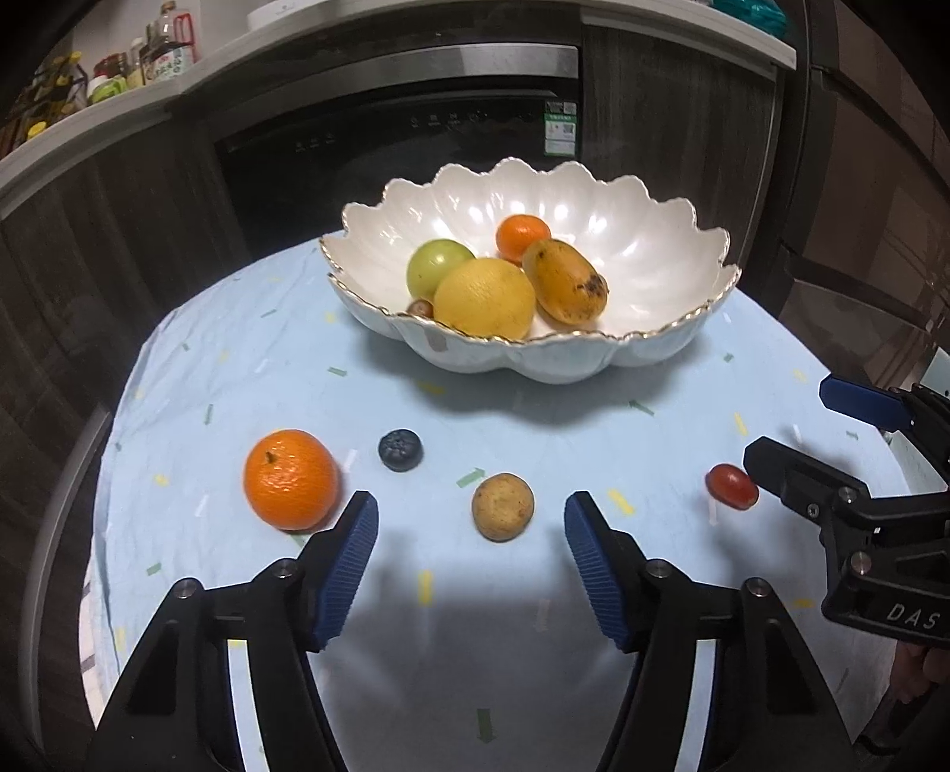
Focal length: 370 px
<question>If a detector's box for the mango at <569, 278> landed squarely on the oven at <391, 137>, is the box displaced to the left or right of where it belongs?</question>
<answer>left</answer>
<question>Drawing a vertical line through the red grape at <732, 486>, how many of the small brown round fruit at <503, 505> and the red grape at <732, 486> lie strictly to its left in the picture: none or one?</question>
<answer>one</answer>
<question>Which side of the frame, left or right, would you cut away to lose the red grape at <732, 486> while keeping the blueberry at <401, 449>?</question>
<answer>right</answer>
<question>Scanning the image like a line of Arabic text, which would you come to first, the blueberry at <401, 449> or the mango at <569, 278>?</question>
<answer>the mango</answer>
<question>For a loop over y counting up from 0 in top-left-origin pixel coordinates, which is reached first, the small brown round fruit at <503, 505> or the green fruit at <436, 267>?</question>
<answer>the green fruit</answer>
